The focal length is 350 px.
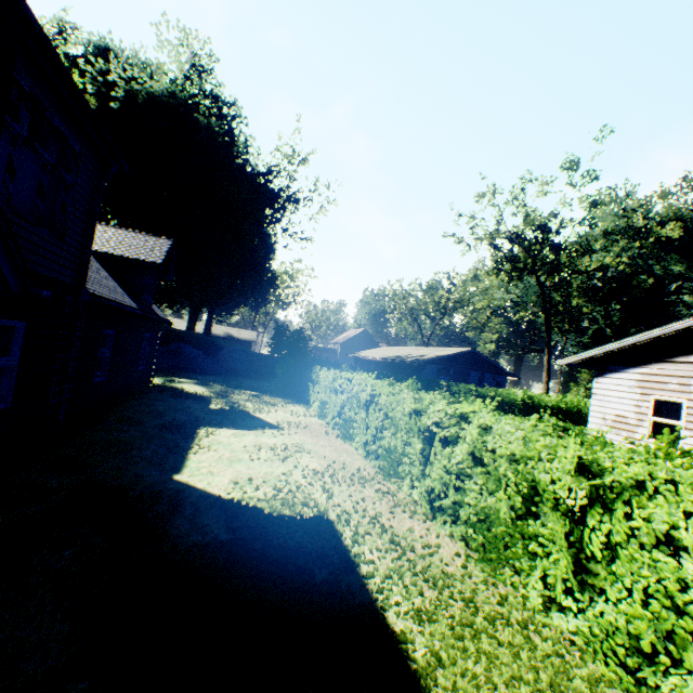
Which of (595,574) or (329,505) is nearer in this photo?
(595,574)

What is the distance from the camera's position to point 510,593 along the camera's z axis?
4.73m

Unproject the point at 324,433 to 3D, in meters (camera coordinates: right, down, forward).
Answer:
(-0.84, 3.28, 13.05)

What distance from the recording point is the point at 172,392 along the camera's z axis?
1636 centimetres

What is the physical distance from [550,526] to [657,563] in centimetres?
136

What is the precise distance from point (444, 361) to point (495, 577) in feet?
99.4

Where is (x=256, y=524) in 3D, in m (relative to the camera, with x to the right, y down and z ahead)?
(-1.45, 2.85, 5.54)

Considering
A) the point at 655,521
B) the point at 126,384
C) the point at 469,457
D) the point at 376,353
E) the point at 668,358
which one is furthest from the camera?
the point at 376,353

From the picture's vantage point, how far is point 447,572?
5016mm

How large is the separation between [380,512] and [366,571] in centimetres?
204

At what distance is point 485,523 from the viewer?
5750mm

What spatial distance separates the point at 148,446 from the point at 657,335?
1591cm

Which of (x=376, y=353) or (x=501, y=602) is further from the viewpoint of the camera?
(x=376, y=353)

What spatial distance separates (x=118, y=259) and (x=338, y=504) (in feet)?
42.7

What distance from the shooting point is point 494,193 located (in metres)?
34.2

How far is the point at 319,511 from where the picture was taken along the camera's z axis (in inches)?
252

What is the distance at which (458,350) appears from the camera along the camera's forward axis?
3525cm

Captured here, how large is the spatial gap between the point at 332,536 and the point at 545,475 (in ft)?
10.9

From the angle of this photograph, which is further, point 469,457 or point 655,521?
point 469,457

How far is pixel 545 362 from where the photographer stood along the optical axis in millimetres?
38031

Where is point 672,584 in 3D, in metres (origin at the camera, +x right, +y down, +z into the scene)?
(3.05, 2.22, 3.24)

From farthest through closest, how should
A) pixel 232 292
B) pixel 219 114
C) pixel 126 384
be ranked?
pixel 232 292
pixel 219 114
pixel 126 384

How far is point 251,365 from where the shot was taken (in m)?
32.0
